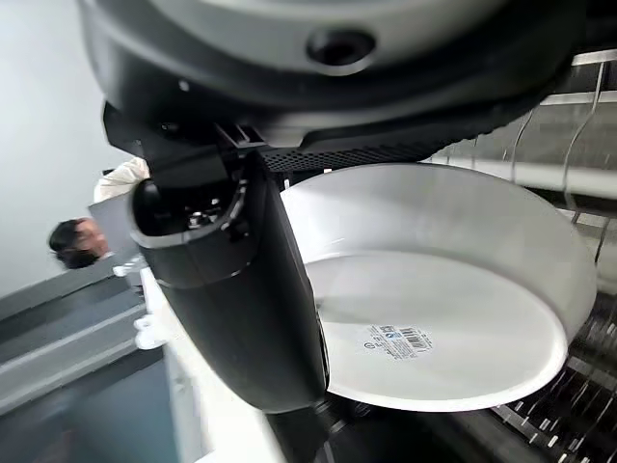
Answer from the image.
1. Determine the additional camera distance of the spot at pixel (557, 327) over the spot at pixel (504, 95).
0.062 m
2. Range to the spot at pixel (143, 197)?
0.064 m
3. Where along the depth axis is the spot at pixel (489, 54), counting from the camera?
0.046 m
4. If I'm looking through this camera, how far away is the spot at pixel (458, 255)?
0.106 m
5. So how much further back is the spot at pixel (379, 189) than the spot at pixel (236, 176), then?
0.053 m
